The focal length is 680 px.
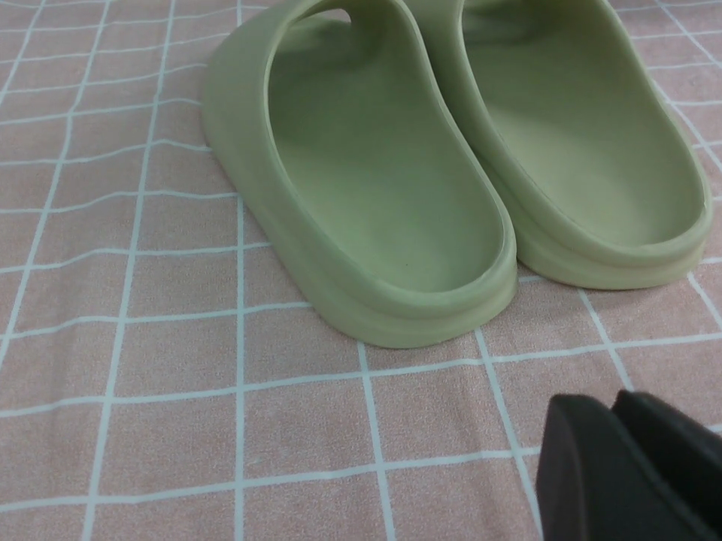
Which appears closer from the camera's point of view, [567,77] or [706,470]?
[706,470]

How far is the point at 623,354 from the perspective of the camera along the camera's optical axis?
26.2 cm

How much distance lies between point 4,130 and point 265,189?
179mm

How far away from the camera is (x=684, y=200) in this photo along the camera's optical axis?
285mm

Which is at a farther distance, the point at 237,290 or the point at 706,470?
the point at 237,290

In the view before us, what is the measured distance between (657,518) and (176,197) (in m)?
0.281

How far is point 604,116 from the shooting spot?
1.080 feet

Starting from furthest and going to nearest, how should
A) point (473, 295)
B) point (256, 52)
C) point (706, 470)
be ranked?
point (256, 52) → point (473, 295) → point (706, 470)

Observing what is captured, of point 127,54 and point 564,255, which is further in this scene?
point 127,54

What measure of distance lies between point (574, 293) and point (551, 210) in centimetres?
3.8

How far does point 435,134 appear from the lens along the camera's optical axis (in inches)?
11.91

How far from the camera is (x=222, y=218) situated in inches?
12.52

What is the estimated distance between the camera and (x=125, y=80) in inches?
15.99

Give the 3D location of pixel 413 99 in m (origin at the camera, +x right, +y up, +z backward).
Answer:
(0.024, 0.079, -0.317)

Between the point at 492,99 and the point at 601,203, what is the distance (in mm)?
91

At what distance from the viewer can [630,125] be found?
31.8 cm

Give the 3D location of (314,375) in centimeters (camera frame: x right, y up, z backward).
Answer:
(-1.8, -4.0, -25.6)

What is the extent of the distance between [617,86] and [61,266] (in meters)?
0.269

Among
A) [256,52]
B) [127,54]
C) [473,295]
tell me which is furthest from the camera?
[127,54]

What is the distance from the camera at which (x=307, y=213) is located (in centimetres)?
26.7

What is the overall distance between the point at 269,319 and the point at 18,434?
10.0cm

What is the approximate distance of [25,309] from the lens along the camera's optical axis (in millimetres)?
280

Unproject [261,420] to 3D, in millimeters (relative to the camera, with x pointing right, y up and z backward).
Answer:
(-36, -54, -242)
